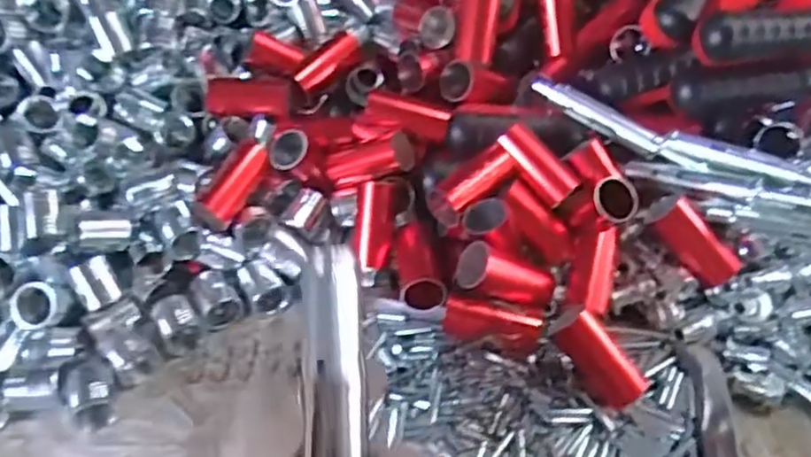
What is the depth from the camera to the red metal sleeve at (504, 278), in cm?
43.2
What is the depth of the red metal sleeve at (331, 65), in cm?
53.2
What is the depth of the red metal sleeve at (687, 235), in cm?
44.8
